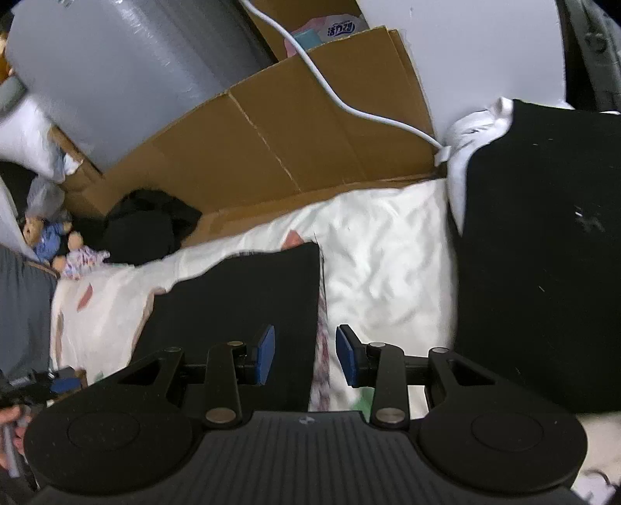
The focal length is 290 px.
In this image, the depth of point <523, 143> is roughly 204mm.
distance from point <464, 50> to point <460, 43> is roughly 10mm
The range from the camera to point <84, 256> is 714mm.
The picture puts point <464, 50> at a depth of 213mm.
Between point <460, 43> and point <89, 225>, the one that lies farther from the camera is point <89, 225>.
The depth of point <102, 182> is 610mm.
